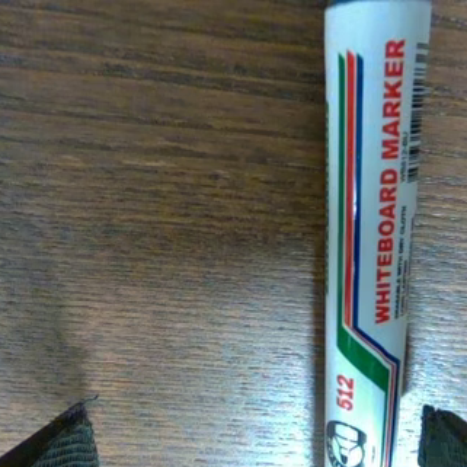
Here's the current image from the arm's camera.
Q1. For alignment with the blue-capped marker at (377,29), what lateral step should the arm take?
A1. right by 17 mm

